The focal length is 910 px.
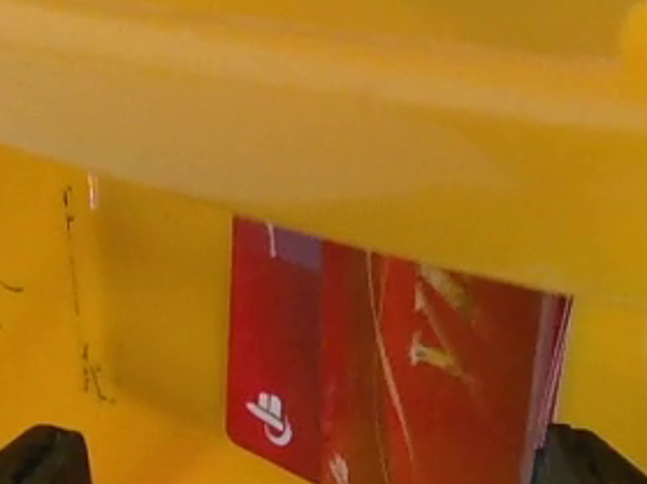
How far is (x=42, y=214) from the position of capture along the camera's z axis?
0.16 meters

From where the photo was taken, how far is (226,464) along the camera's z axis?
175 millimetres

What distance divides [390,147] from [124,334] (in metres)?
0.14

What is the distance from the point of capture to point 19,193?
0.15 meters

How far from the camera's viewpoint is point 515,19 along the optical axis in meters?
0.09

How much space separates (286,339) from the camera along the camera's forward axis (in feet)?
0.51

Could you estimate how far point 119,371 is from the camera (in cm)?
18.1

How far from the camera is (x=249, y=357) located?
0.16 metres

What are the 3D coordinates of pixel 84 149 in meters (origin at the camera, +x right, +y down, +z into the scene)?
(-0.015, -0.006, 0.057)

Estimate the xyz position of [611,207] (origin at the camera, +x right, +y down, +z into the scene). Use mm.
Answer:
(13, -2, 42)

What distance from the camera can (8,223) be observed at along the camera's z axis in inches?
5.89

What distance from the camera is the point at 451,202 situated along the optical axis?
0.05m

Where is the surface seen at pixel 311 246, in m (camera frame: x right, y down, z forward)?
(-0.002, 0.000, 0.142)
